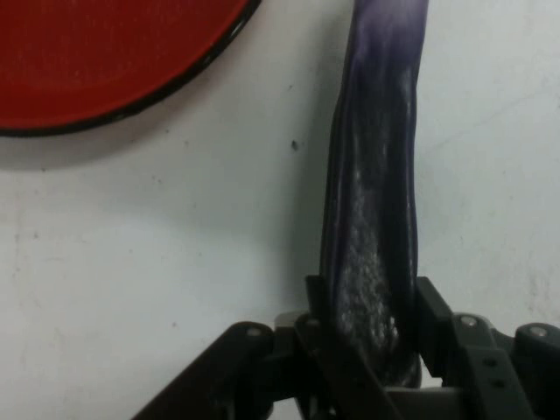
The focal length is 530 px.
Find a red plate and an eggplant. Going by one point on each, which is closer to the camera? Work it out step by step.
Red plate: at (86, 63), depth ≈ 22.7 cm
Eggplant: at (370, 242), depth ≈ 17.6 cm
Comparison: 17.6 < 22.7
Answer: eggplant
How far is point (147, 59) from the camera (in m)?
0.23
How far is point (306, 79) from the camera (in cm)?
22.9
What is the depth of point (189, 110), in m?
0.23
